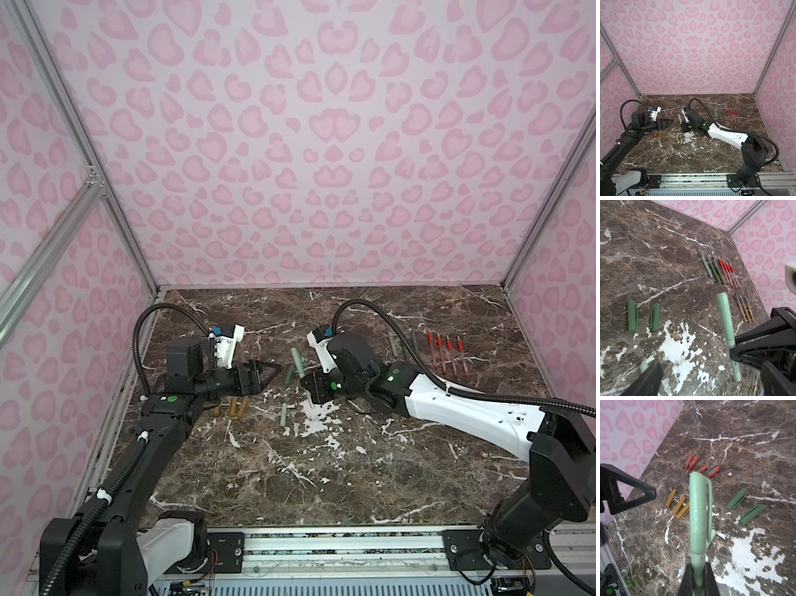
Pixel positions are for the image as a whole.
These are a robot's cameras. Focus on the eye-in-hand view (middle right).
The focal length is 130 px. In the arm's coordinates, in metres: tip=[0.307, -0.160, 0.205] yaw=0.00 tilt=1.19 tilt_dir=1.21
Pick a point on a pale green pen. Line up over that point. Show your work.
Pale green pen: pixel (725, 320)
Spot straight below the gripper: (630, 379)
Offset right in the image ≈ 0.039 m
Offset up in the image ≈ 0.053 m
Image right, in the arm's axes = (cos(yaw), sin(yaw)) = (cos(0.00), sin(0.00)) = (1.000, 0.000)
Image up, in the arm's axes = (-sin(yaw), cos(yaw)) = (0.000, 1.000)
Move = offset right × image right + offset up × image up = 0.039 × (1.000, 0.000) + 0.053 × (0.000, 1.000) = (0.039, 0.053) m
Target = tip + move = (0.307, -0.160) + (0.039, 0.053) = (0.346, -0.107) m
Distance to move = √(0.039² + 0.053²) = 0.066 m
Lined up to begin with (within 0.02 m)? 0.066 ≥ 0.02, so no
